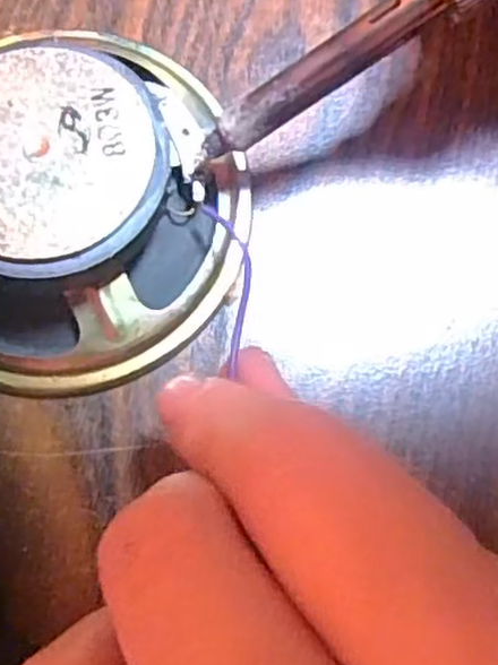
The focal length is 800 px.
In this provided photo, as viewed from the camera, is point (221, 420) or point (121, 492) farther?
point (121, 492)

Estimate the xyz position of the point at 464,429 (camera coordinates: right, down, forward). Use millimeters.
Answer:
(40, 18, 151)

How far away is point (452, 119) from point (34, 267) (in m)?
0.092

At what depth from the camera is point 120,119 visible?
134 millimetres

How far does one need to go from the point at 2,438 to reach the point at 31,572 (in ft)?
0.078

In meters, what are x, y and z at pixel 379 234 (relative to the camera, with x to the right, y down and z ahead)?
(0.026, -0.020, 0.161)

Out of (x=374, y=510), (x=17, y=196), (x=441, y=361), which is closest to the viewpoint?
(x=374, y=510)

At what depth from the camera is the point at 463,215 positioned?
16.3 cm

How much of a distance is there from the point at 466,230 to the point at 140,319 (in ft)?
0.226

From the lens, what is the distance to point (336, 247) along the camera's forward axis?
0.160m

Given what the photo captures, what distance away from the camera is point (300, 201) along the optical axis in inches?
6.31

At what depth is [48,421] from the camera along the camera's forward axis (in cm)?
14.4

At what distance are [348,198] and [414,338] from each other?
1.23 inches

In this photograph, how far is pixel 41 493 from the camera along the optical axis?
0.142 m

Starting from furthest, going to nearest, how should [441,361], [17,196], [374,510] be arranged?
1. [441,361]
2. [17,196]
3. [374,510]

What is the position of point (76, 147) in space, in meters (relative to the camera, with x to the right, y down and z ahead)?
(-0.029, -0.032, 0.132)

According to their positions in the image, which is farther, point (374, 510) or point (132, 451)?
point (132, 451)

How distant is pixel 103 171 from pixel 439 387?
7.4 cm

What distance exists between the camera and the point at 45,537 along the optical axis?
14.0cm

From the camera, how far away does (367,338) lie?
15.6 cm

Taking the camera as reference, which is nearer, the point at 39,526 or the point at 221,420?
the point at 221,420

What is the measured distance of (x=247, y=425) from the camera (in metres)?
0.107
